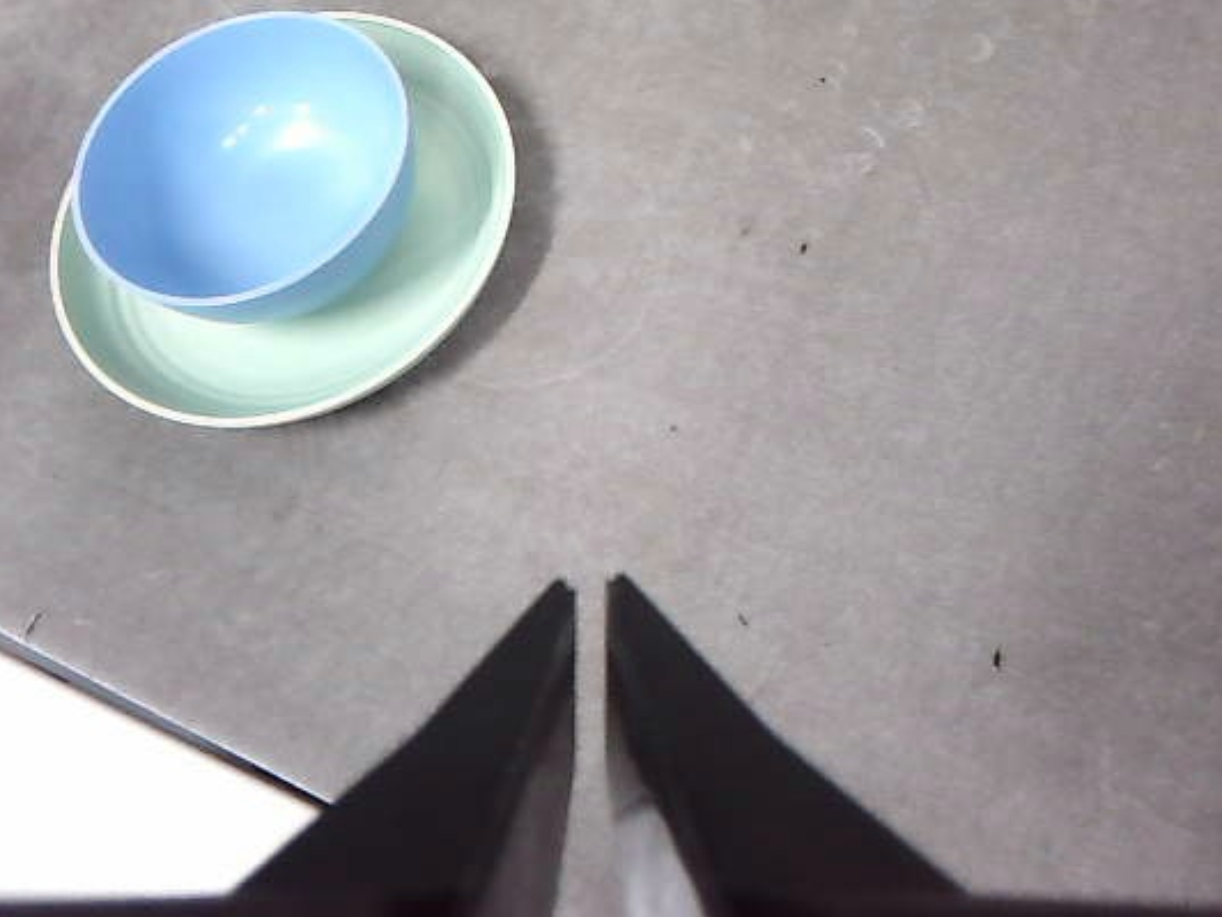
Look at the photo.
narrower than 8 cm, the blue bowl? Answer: no
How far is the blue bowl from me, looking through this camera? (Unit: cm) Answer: About 45.1 cm from the camera.
